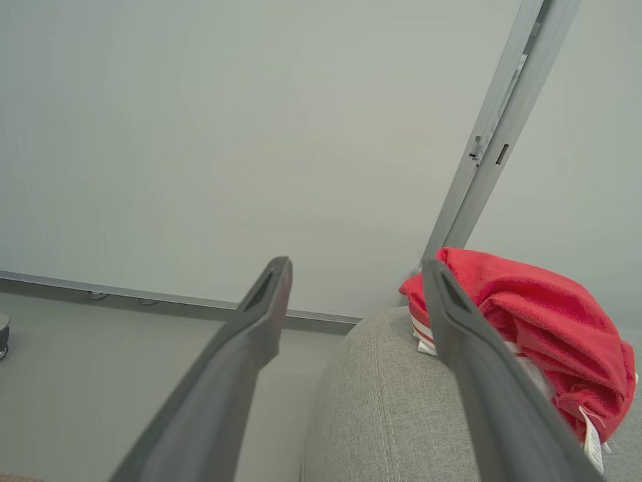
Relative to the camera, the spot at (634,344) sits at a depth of 36.0cm.
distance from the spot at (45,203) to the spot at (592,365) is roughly 78.2cm
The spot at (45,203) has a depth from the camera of 59.2cm.
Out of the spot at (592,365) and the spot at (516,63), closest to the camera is the spot at (592,365).
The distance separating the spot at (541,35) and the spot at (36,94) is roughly 75.9cm.
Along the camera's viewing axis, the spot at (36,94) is 50.0cm out.
